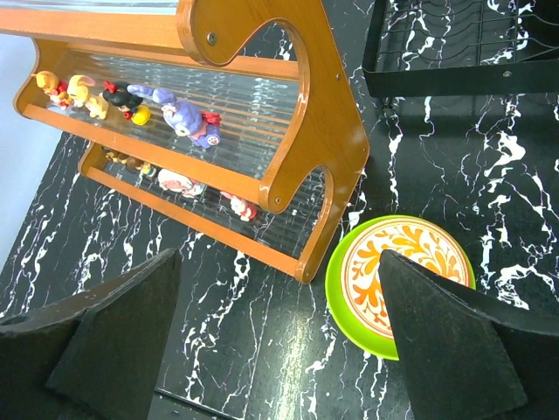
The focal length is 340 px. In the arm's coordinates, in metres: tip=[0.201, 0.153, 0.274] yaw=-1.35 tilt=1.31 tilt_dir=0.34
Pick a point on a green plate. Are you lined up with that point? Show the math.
Green plate: pixel (381, 346)
Going straight down, the gripper lands at: (374, 314)
Offset right in the image ≈ -0.001 m
Offset up in the image ≈ -0.027 m
Image right, in the arm's axes = (cos(yaw), sin(yaw)) = (cos(-1.35), sin(-1.35)) = (0.219, -0.976)
Image up, in the arm's axes = (-sin(yaw), cos(yaw)) = (0.976, 0.219)
Move = offset right × image right + offset up × image up = -0.001 × (0.219, -0.976) + (-0.027) × (0.976, 0.219) = (-0.027, -0.005) m
New position = tip + move = (0.201, 0.153) + (-0.027, -0.005) = (0.174, 0.148) m
Length of the move = √((-0.027)² + (-0.005)²) = 0.027 m
Lined up (within 0.02 m)? 0.027 ≥ 0.02, so no
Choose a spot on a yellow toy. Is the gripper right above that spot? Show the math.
Yellow toy: pixel (79, 87)
Going straight down, the gripper lands at: (374, 314)
Offset right in the image ≈ -0.284 m
Offset up in the image ≈ 0.256 m
Image right, in the arm's axes = (cos(yaw), sin(yaw)) = (cos(-1.35), sin(-1.35)) = (0.219, -0.976)
Image up, in the arm's axes = (-sin(yaw), cos(yaw)) = (0.976, 0.219)
Move = offset right × image right + offset up × image up = -0.284 × (0.219, -0.976) + 0.256 × (0.976, 0.219) = (0.188, 0.333) m
New position = tip + move = (0.201, 0.153) + (0.188, 0.333) = (0.389, 0.486) m
Length of the move = √(0.188² + 0.333²) = 0.382 m
Lined up (within 0.02 m)? 0.382 ≥ 0.02, so no
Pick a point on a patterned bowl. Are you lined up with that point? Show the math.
Patterned bowl: pixel (354, 293)
Going straight down, the gripper lands at: (374, 314)
Offset right in the image ≈ -0.016 m
Offset up in the image ≈ 0.021 m
Image right, in the arm's axes = (cos(yaw), sin(yaw)) = (cos(-1.35), sin(-1.35)) = (0.219, -0.976)
Image up, in the arm's axes = (-sin(yaw), cos(yaw)) = (0.976, 0.219)
Move = offset right × image right + offset up × image up = -0.016 × (0.219, -0.976) + 0.021 × (0.976, 0.219) = (0.017, 0.020) m
New position = tip + move = (0.201, 0.153) + (0.017, 0.020) = (0.218, 0.173) m
Length of the move = √(0.017² + 0.020²) = 0.026 m
Lined up (within 0.02 m)? 0.026 ≥ 0.02, so no
